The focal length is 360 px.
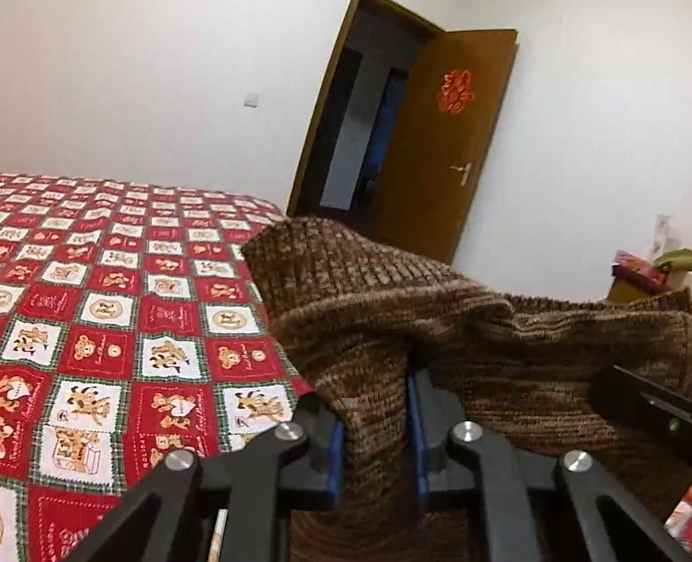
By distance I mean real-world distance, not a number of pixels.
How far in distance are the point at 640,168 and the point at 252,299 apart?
6.577ft

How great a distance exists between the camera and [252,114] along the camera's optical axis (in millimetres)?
2120

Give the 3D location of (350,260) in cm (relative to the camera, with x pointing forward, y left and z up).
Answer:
(10.9, -0.1, 0.6)

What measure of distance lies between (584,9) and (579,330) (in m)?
2.809

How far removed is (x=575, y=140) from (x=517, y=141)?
441 millimetres

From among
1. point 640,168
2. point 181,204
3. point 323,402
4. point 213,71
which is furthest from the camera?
point 213,71

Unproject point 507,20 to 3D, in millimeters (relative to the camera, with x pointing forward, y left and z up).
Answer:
(2118, -1225, 2060)

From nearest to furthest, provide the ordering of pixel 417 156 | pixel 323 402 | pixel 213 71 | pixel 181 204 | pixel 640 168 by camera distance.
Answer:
1. pixel 323 402
2. pixel 181 204
3. pixel 640 168
4. pixel 213 71
5. pixel 417 156

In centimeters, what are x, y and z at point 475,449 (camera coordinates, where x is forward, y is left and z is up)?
(7.1, -2.8, -3.8)

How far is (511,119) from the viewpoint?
2.142 m

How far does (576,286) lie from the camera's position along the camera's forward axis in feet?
5.700

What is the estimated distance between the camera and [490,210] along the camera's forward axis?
229.7cm

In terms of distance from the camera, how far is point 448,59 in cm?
245.3

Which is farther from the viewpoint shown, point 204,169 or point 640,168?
point 204,169

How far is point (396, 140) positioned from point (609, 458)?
3.065 m

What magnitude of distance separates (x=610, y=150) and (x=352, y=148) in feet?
8.391

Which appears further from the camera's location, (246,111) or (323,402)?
(246,111)

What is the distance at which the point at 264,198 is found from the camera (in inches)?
95.74

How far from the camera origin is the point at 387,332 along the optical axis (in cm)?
10.5

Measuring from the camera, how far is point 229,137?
210.4 centimetres

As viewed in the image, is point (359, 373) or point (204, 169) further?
point (204, 169)

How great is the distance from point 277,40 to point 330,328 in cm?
245.5

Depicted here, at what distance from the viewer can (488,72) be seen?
7.156ft
